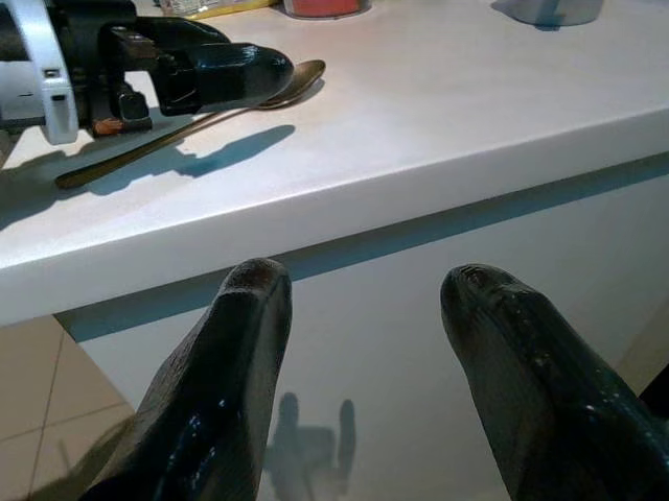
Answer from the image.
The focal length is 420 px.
Which is the far one, the spot at (454, 148) or the spot at (249, 278)? Format: JSON -> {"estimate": "spot at (454, 148)"}
What's the depth of the spot at (371, 306) in this frame, in meters? A rough figure will do. Format: JSON -> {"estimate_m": 0.30}
Which one's nearer, the spot at (339, 157) or the spot at (389, 79)? Format: JSON -> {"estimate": "spot at (339, 157)"}
What distance separates the spot at (217, 82) from the camera, in meters? A rough figure will do. Format: JSON -> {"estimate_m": 0.20}
Estimate the distance from the camera to the spot at (560, 362). [meters] A rough figure will do. Format: JSON -> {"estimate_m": 0.06}
